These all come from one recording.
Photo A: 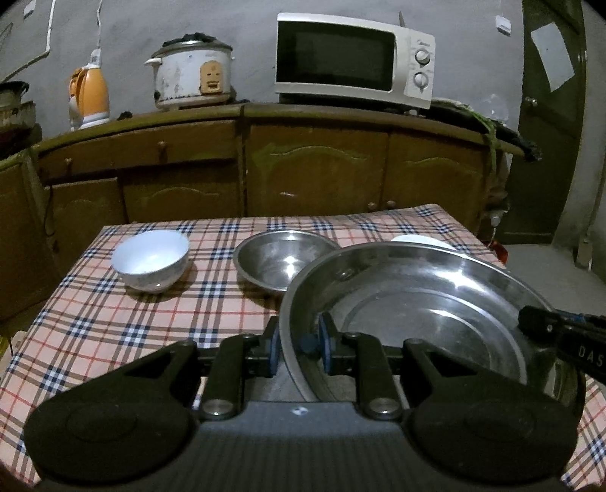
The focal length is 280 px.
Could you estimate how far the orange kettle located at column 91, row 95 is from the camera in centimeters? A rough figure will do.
Approx. 63 cm

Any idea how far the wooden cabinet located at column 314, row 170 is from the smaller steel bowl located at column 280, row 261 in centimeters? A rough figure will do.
Approx. 35 cm

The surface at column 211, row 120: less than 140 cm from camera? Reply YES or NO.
YES

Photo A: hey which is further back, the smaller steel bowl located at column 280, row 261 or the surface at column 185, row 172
The surface at column 185, row 172

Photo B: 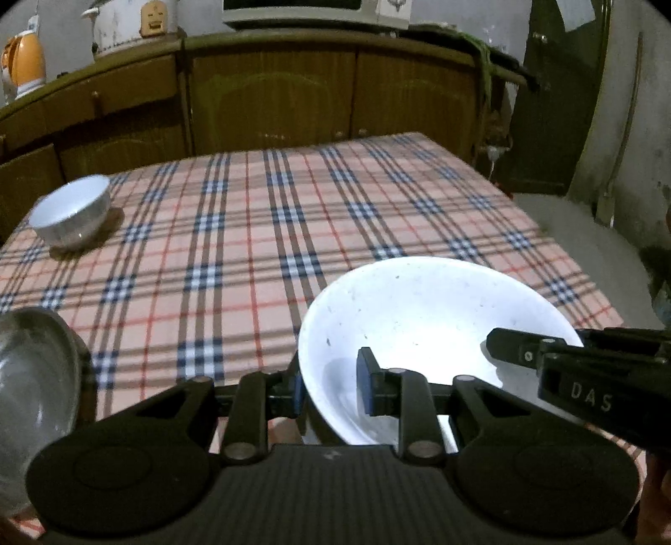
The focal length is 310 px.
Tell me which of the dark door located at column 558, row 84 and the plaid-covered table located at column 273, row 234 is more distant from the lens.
The dark door

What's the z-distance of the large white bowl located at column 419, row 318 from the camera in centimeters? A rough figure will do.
Approx. 20 cm

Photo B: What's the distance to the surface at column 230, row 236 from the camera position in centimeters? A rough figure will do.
Approx. 35 cm

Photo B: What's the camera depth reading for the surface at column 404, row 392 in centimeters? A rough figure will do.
Approx. 9 cm

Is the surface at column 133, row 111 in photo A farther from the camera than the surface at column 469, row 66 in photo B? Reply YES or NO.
YES

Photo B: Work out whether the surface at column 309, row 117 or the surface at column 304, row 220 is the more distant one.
The surface at column 309, row 117

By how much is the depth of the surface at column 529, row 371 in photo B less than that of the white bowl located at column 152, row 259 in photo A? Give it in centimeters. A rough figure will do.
27 cm

